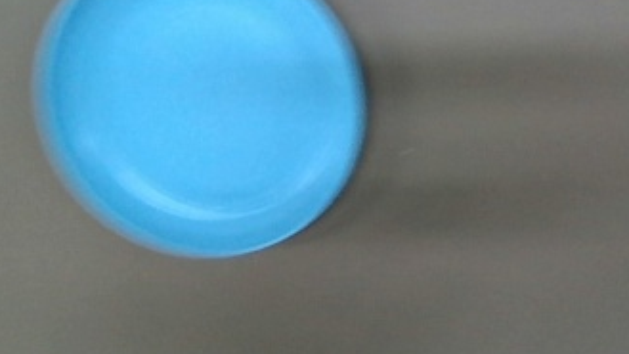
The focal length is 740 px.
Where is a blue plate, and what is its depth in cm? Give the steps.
Position in the image: (201, 92)
Edges: (35, 99), (364, 99)
Size in pixels = 364 - 35 = 329 px
Physical size ~ 20.3 cm
Distance from the camera = focal length * physical size / size in pixels = 740 * 20.3 / 329 = 45.7 cm
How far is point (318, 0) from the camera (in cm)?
46.0
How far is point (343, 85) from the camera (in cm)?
45.6
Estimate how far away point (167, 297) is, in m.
0.51
